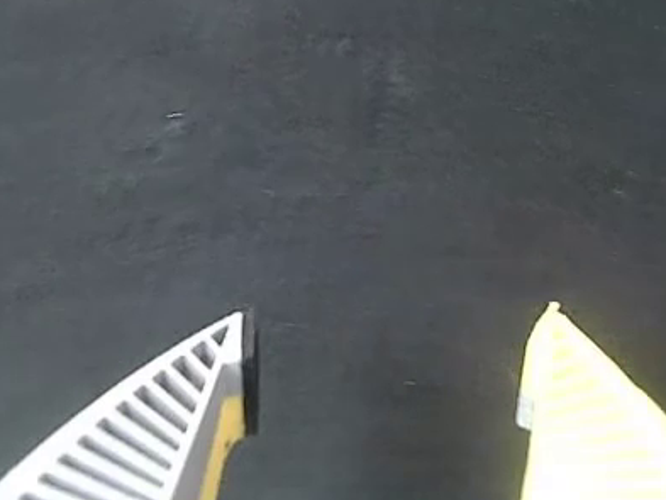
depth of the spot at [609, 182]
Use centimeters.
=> Around 20.8 cm.
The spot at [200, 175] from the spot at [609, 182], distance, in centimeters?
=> I get 10.8 cm.
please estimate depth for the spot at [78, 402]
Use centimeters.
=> Roughly 18.2 cm.
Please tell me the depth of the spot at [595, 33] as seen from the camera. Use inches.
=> It's about 8.9 in away.
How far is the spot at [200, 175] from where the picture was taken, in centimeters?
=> Depth: 20.5 cm.
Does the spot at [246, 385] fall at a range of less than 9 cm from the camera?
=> no
